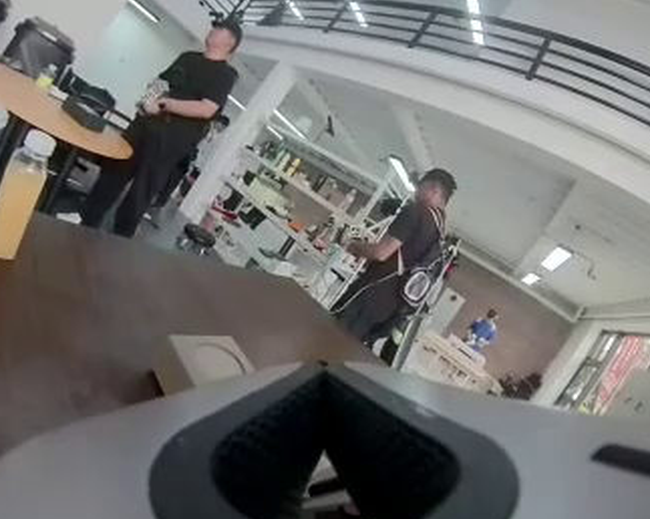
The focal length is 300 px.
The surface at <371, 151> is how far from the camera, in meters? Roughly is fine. 5.1 meters.
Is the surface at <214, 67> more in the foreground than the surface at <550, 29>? Yes.
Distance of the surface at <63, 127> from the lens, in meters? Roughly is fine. 1.0 meters.
